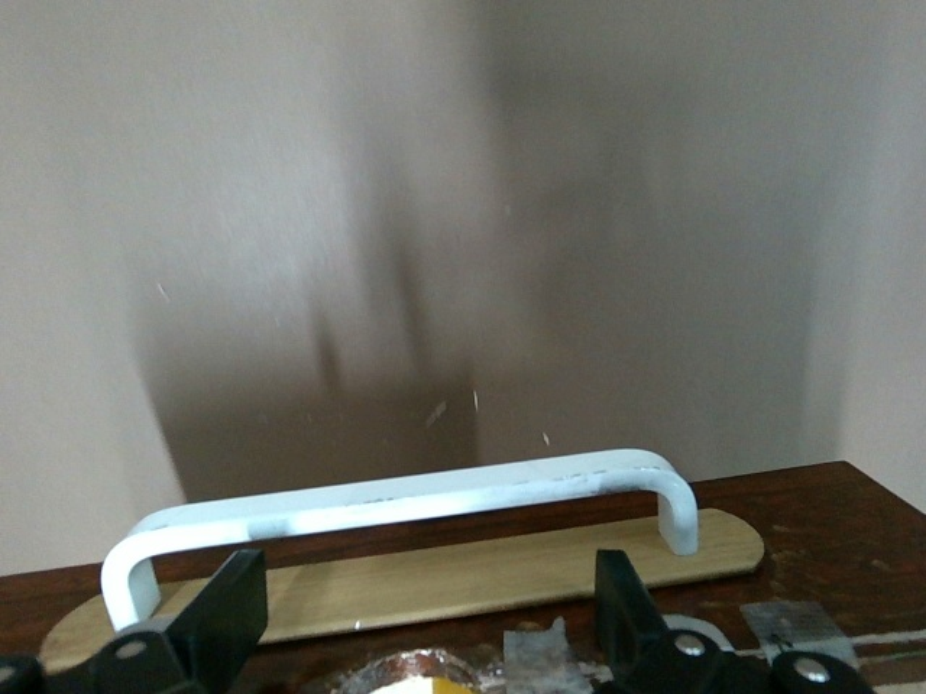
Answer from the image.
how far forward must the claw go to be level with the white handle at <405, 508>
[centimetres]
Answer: 1.3 centimetres
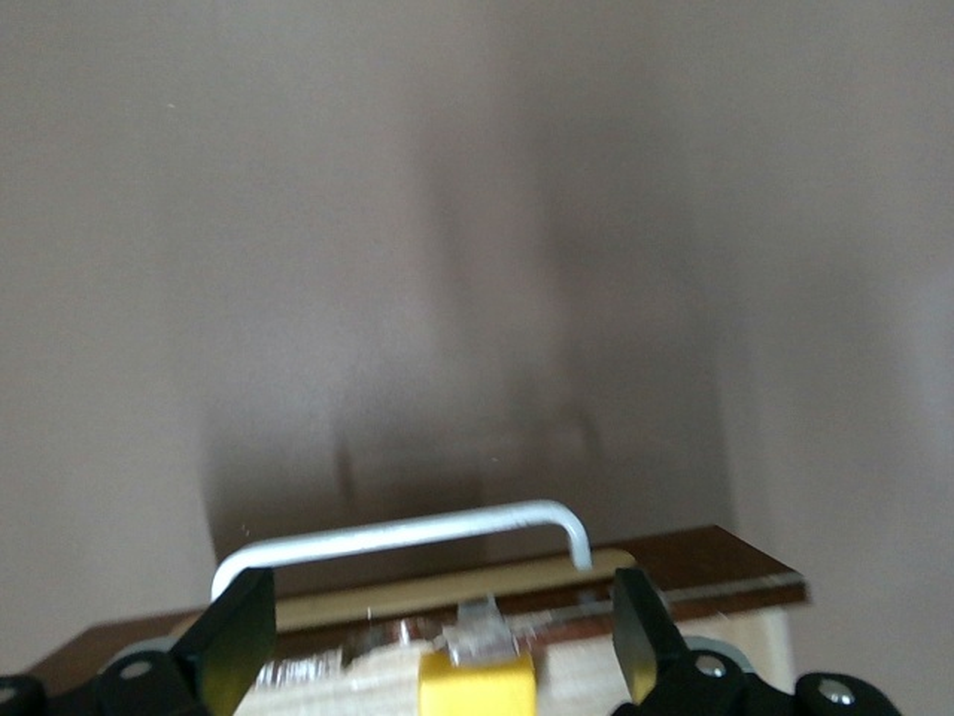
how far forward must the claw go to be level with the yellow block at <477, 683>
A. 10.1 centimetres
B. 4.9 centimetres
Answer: A
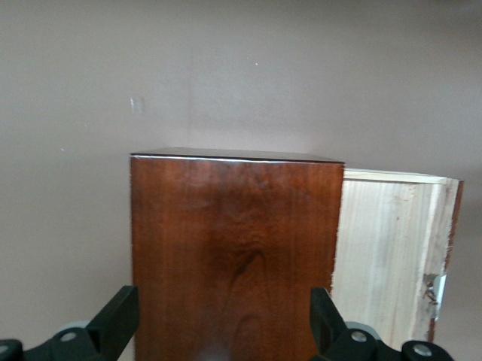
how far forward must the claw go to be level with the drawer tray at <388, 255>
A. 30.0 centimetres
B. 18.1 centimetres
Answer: A
